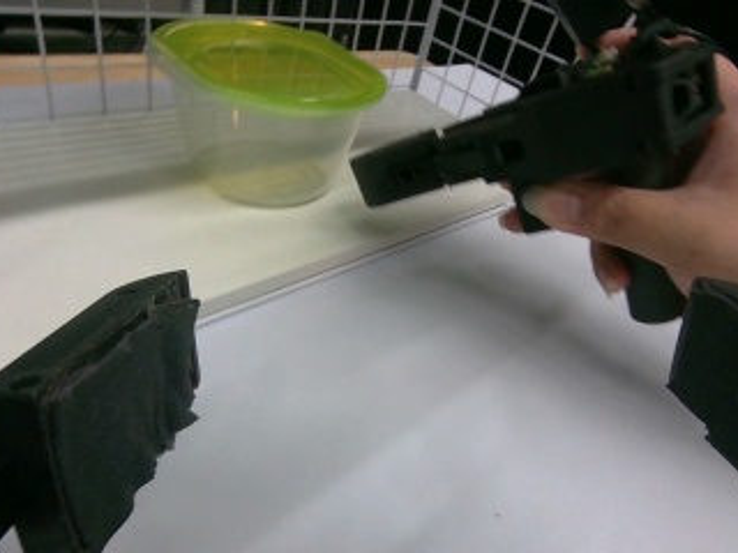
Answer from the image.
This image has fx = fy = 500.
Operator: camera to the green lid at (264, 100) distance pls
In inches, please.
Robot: 8.1 in
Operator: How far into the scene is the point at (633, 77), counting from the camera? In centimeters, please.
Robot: 14.9 cm
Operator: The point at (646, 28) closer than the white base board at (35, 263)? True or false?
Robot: True
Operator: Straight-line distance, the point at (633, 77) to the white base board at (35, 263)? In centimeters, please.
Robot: 21.8 cm
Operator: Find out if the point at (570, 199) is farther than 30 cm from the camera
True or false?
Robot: False
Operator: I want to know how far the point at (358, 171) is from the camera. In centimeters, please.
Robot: 22.0 cm
